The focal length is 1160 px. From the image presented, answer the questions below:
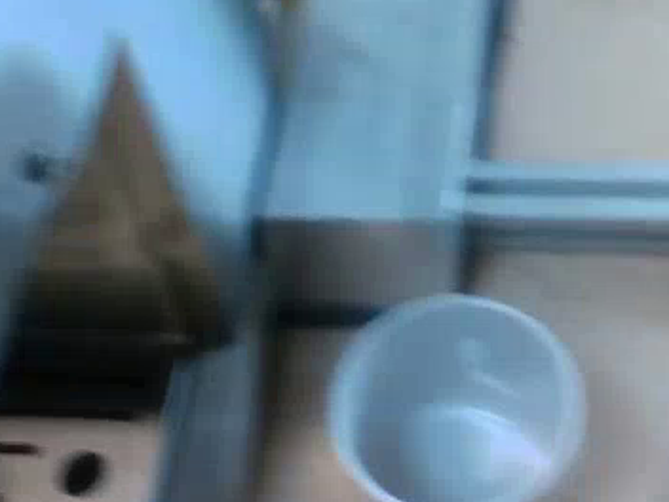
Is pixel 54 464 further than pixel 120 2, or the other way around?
pixel 54 464

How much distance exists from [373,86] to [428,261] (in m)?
0.08

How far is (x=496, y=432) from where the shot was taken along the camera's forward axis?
1.497 feet

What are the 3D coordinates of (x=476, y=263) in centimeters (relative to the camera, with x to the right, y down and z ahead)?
(6.5, 0.6, 53.5)

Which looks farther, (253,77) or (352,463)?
(253,77)

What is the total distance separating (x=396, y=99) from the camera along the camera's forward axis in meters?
0.49

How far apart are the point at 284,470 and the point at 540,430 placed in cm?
11.5

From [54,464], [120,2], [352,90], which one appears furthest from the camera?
[352,90]

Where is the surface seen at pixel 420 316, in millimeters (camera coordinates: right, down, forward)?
(31, 23, 417)

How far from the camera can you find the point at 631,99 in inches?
22.56

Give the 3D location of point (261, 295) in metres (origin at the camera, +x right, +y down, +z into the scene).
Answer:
(-0.030, 0.019, 0.480)

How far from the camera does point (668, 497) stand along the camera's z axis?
464 mm

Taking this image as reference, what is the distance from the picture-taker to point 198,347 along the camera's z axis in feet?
1.51

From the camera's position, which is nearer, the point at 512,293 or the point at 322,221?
the point at 322,221

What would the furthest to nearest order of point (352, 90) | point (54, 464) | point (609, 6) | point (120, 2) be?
1. point (609, 6)
2. point (352, 90)
3. point (54, 464)
4. point (120, 2)

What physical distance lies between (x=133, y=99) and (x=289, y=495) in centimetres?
21.0

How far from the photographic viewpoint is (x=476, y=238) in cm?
53.2

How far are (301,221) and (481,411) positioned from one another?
103mm

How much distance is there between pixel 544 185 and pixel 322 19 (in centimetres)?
12.4

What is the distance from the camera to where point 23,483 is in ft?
1.44

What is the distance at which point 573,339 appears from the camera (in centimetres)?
50.7

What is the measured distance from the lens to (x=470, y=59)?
0.50 m

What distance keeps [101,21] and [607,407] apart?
281mm
